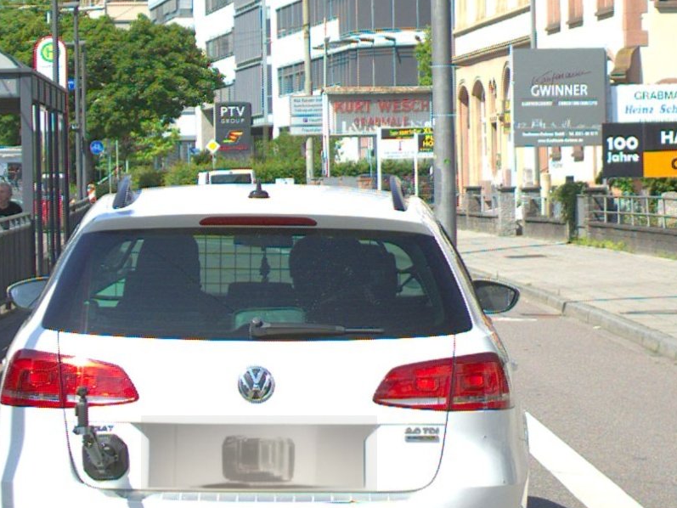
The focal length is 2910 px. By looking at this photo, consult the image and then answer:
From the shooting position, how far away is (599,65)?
218ft

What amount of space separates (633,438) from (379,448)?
838cm

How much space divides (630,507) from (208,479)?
16.6ft

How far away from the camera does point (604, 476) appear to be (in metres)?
14.3

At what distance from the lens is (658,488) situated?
1393 centimetres

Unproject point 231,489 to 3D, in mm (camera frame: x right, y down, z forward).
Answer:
(-306, 670, 8328)

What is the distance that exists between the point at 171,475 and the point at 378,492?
593 millimetres

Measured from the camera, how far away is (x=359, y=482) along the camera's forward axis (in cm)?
831

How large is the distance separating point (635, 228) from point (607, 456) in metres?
35.0

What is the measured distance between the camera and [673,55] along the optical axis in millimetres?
66346

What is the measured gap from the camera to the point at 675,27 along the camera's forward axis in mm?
65740

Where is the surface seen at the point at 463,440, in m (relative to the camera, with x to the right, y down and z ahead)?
(0.36, 0.53, 8.30)

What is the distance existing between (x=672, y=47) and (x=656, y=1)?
1.10 metres

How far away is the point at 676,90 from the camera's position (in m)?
55.4

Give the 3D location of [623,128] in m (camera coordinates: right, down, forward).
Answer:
(6.46, -2.81, 65.91)

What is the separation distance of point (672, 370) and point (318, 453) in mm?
13892

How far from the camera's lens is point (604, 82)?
65821 millimetres

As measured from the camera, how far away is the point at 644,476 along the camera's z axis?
14335 millimetres
